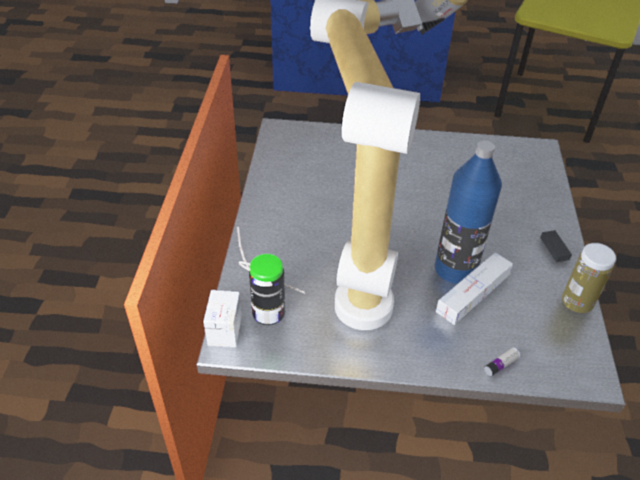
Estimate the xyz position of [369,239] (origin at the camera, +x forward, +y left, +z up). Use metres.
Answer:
(1.100, -0.081, 0.001)

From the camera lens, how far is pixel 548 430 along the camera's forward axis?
6.048 feet

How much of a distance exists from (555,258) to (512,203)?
18.2 centimetres

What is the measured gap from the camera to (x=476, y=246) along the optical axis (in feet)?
4.152

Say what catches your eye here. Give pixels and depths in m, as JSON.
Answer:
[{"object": "block", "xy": [555, 246], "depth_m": 1.392}, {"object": "box", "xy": [474, 288], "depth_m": 1.284}]

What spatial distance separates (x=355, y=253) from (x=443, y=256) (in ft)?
0.805

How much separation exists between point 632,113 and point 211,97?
2.173 meters

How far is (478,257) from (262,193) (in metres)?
0.509

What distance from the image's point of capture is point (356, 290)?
1213 mm

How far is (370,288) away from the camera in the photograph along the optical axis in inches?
46.42

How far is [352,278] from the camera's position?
1.178m

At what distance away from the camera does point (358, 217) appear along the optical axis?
1.078 meters

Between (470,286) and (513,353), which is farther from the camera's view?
(470,286)

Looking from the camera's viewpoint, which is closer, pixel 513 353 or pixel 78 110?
pixel 513 353

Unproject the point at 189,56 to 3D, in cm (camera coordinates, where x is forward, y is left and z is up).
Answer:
(318.3, 62.1, 87.4)

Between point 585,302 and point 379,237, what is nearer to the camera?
point 379,237

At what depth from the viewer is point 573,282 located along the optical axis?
49.41 inches

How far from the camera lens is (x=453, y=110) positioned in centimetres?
291.4
